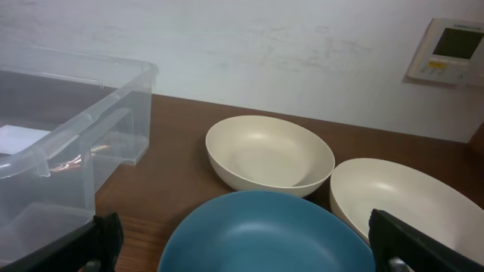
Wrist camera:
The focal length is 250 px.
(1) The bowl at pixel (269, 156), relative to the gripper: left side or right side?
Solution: Right.
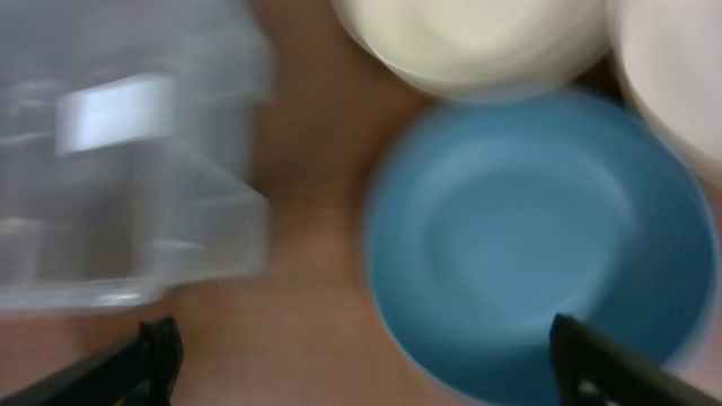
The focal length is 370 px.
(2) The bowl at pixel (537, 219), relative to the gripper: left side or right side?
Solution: Right.
